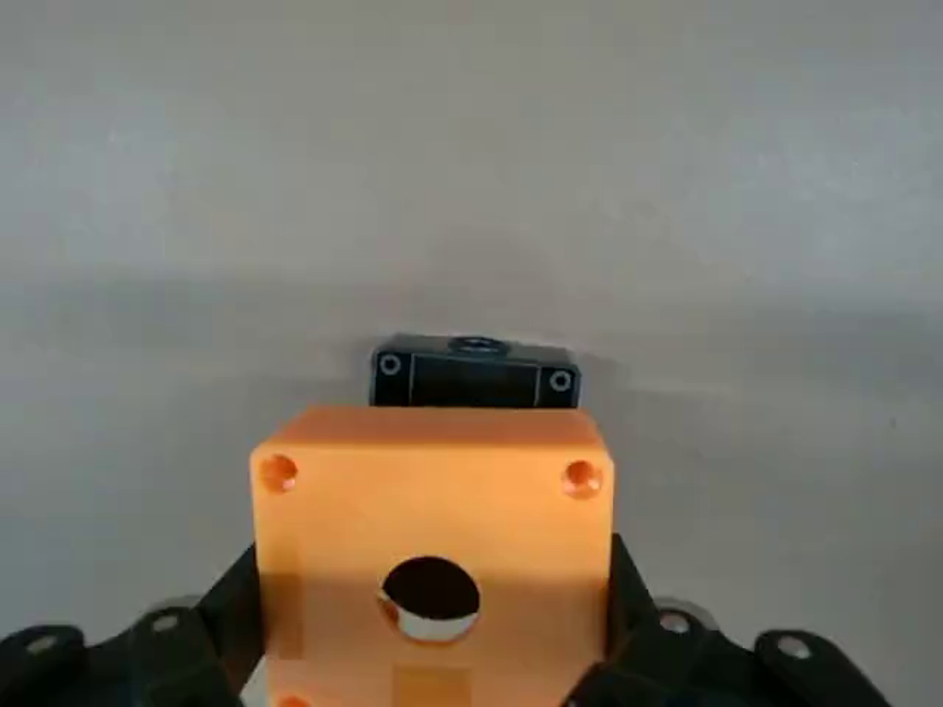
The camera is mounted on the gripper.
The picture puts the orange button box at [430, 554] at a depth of 12.0 centimetres.
